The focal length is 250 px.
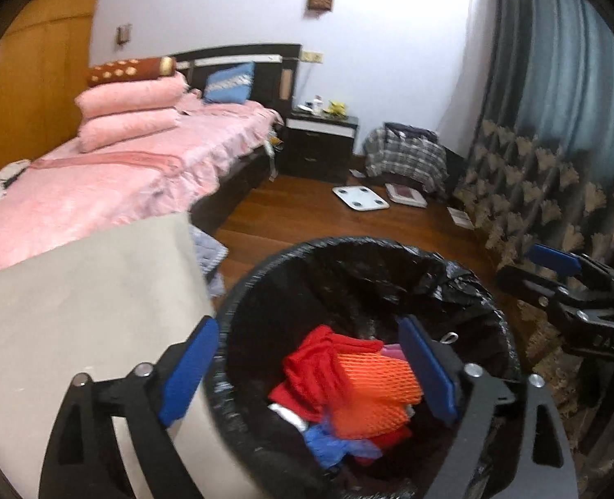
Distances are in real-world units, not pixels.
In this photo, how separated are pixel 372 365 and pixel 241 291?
0.616 ft

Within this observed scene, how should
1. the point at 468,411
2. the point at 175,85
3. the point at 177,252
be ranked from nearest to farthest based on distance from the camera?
the point at 468,411, the point at 177,252, the point at 175,85

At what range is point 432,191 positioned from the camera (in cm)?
172.3

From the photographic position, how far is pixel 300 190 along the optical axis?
162.6 cm

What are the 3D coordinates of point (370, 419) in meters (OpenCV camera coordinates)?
(0.072, 0.194, 0.235)

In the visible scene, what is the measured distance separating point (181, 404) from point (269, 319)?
8.20 inches

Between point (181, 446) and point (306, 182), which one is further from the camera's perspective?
point (306, 182)

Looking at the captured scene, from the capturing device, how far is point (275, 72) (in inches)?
63.10

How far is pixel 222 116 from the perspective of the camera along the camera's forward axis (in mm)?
1381

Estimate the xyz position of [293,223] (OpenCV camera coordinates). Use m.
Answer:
(-0.069, -0.134, 1.315)

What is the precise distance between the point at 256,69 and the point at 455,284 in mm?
2061

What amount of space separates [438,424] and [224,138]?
4.194ft

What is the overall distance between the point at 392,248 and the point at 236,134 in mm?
1139

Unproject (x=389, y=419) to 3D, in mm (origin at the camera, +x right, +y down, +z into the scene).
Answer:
(95, 198, 234)

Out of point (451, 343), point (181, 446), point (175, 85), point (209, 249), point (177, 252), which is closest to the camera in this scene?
point (181, 446)

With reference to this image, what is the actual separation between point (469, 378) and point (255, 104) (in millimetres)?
1967

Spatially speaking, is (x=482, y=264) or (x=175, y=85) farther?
(x=482, y=264)

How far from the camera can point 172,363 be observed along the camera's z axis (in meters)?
0.072

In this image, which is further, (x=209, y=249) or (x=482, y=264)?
(x=482, y=264)

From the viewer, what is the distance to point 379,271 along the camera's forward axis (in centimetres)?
35.1

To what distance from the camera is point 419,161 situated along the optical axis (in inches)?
64.33

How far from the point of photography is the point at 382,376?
0.276 metres

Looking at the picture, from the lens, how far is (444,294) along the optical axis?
290 mm
